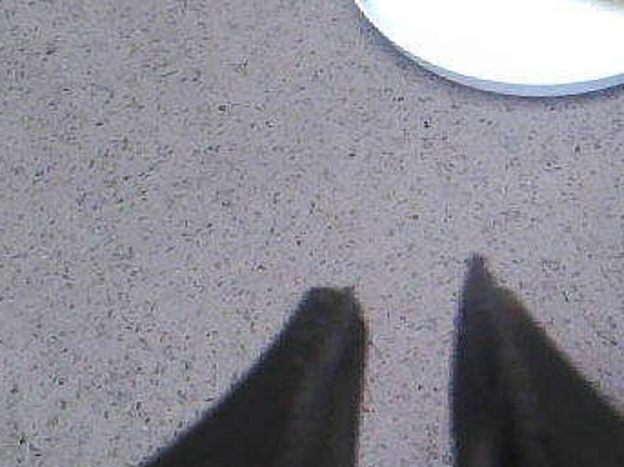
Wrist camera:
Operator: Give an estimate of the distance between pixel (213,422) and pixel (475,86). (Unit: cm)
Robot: Looks like 28.6 cm.
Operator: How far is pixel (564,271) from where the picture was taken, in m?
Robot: Estimated at 0.316 m.
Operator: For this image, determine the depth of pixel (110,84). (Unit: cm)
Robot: Somewhere near 40.4 cm.
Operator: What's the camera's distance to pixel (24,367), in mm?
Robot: 341 mm.
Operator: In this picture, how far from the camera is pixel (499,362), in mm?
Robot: Roughly 98 mm.
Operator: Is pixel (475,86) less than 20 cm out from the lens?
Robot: No
